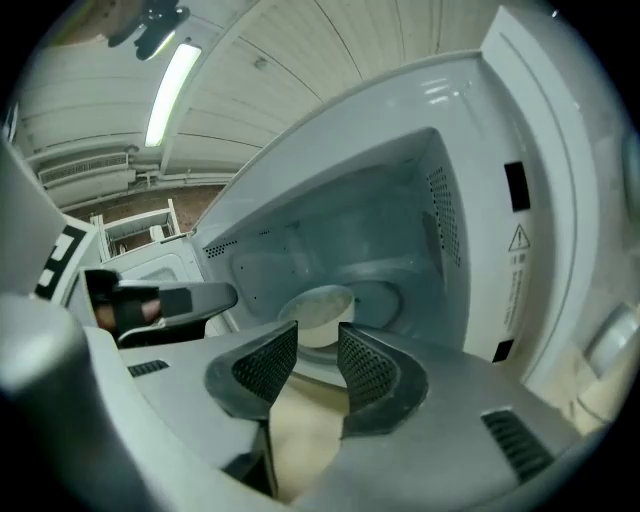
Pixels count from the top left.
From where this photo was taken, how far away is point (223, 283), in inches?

5.0 in

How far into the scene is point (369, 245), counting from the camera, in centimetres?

34.7 cm

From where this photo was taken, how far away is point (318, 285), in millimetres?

377 mm

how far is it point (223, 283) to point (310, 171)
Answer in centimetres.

12.1 cm

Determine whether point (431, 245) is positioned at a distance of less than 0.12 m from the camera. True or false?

False

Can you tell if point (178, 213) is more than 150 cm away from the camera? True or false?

True

